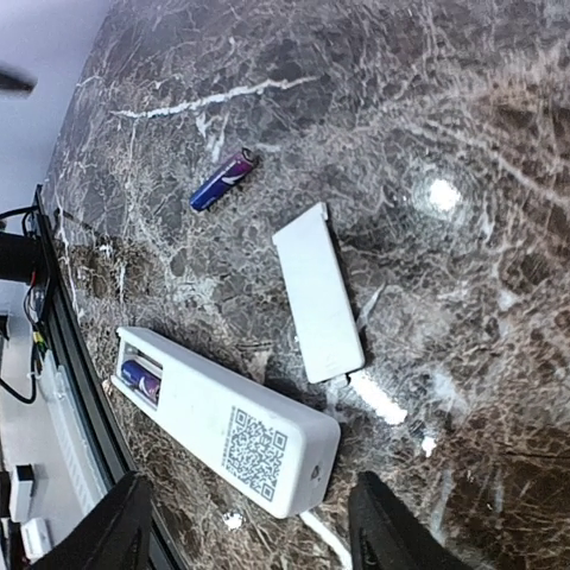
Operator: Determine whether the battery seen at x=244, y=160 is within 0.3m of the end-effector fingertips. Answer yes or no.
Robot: Yes.
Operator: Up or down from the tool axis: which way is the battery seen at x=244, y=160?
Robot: Up.
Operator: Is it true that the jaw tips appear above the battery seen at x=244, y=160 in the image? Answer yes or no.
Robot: No.
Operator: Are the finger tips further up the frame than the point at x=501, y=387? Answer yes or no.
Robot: No.
